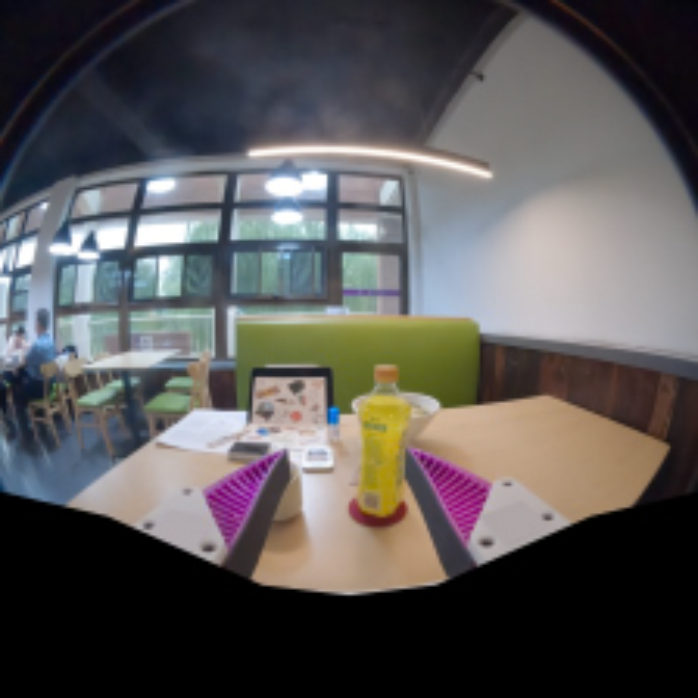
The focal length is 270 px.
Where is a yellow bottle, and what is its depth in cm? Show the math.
Pixel: (384, 444)
Edge pixels: (361, 441), (402, 443)
Size in the image = √((402 − 361)² + (443 − 441)²) = 41 px
Actual size ≈ 4.8 cm
Distance from the camera = focal length × actual size / size in the image = 270 × 4.8 / 41 = 31.6 cm
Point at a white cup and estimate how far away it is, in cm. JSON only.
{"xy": [291, 500], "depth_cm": 32.7}
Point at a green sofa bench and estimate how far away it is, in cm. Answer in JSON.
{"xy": [363, 353], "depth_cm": 138.7}
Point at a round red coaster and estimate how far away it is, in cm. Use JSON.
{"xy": [378, 521], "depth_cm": 32.5}
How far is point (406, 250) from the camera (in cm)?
332.5
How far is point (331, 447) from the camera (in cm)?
59.1
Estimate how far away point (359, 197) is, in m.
3.182
